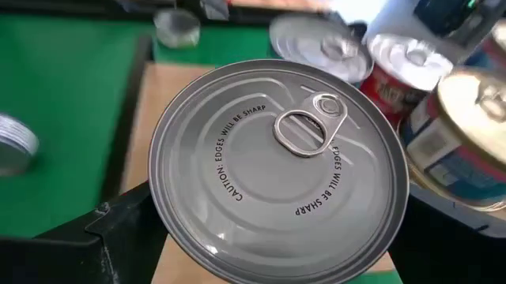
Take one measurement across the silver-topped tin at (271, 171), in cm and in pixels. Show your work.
Real span ≈ 8.4 cm
Edges: (149, 171), (407, 171)
Span in pixels = 407 - 149 = 258 px
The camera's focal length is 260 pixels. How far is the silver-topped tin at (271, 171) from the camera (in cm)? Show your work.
Distance from the camera = focal length × real span / span in pixels = 260 × 8.4 / 258 = 8.5 cm
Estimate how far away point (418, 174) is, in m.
0.174
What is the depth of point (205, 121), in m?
0.089
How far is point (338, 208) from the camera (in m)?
0.080
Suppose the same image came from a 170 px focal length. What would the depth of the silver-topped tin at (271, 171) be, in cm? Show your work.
Distance from the camera = focal length × real span / span in pixels = 170 × 8.4 / 258 = 5.5 cm
